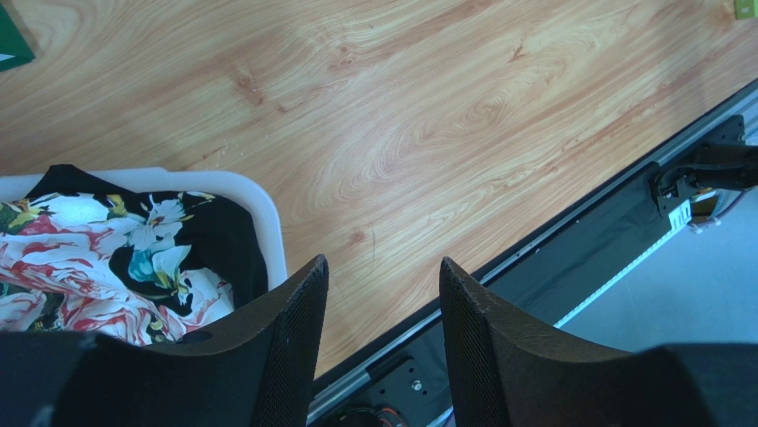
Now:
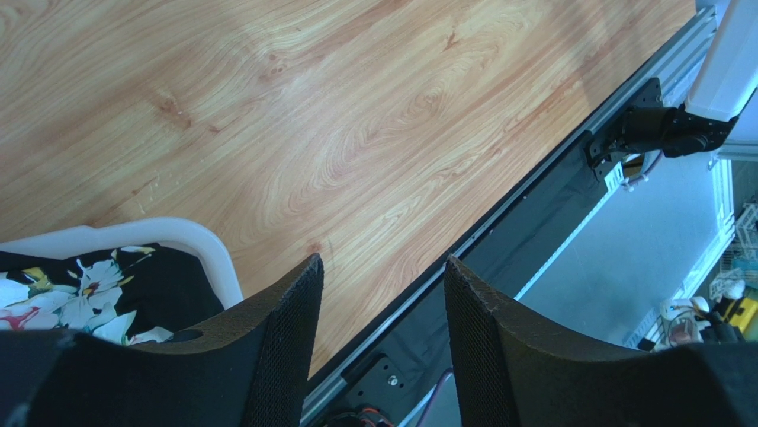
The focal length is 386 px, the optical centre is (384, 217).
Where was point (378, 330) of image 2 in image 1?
[409, 331]
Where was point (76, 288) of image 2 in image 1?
[144, 218]
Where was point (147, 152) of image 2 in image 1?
[220, 122]
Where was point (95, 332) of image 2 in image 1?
[154, 257]
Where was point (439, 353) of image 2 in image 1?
hidden
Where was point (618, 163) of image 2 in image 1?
[686, 201]
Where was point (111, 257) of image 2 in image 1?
[177, 198]
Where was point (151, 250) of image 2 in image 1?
[212, 197]
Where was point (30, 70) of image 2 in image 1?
[139, 39]
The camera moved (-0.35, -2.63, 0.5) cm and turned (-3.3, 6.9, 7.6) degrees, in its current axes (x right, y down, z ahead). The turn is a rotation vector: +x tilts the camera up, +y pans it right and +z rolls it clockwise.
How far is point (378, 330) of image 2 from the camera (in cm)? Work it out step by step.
In image 1: (409, 331)
Lens distortion: small
Corrected for the turn = (409, 331) rotated by (3.3, -6.9, -7.6) degrees = (376, 306)
Shift in y = 306 - 330 = -24 px
Pixels from centre = 306 - 217 = 89 px
Depth = (focal length * move down - pixels from centre * move ahead) / shift = (386 * (-2.63) - 89 * 0.5) / (-24) = (-1015.18 - 44.5) / (-24) = -1059.68 / (-24) = 44.2 cm
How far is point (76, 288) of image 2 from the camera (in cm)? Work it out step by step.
In image 1: (144, 218)
Lens distortion: small
Corrected for the turn = (144, 218) rotated by (3.3, -6.9, -7.6) degrees = (75, 233)
Shift in y = 233 - 288 = -55 px
Pixels from centre = 233 - 217 = 16 px
Depth = (focal length * move down - pixels from centre * move ahead) / shift = (386 * (-2.63) - 16 * 0.5) / (-55) = (-1015.18 - 8) / (-55) = -1023.18 / (-55) = 18.6 cm
